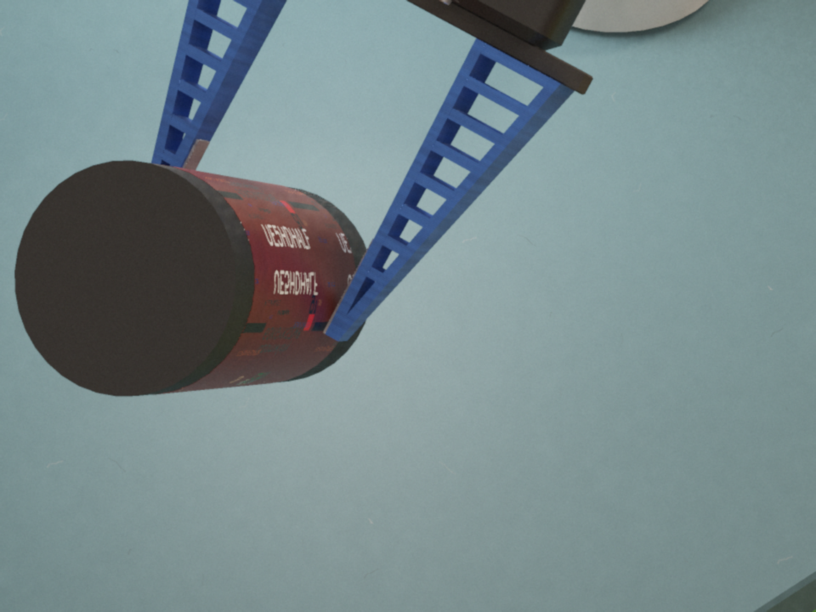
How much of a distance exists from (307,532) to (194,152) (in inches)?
12.10

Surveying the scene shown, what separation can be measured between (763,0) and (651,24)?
64 millimetres

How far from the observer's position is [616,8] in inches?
44.14

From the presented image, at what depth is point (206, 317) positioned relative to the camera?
0.577 m

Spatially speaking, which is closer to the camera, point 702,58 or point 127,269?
point 127,269

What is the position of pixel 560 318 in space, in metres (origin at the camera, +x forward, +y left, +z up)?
(1.018, -0.068, -0.005)

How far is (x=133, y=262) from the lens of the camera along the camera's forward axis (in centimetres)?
58.2

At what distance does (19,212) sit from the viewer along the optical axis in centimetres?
106.6

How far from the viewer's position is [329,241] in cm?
66.2

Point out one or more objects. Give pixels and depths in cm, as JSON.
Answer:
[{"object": "bottle", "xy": [183, 280], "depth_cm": 57.9}]

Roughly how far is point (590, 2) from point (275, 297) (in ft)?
1.798

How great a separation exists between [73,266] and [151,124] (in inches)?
20.60

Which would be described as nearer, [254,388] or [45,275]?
[45,275]

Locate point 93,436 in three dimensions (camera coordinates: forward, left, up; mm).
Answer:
(980, 134, -56)

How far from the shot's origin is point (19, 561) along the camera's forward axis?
0.939 m

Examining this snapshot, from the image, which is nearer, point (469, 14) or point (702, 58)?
point (469, 14)

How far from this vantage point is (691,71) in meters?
1.119

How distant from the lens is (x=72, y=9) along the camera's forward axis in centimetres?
115.7
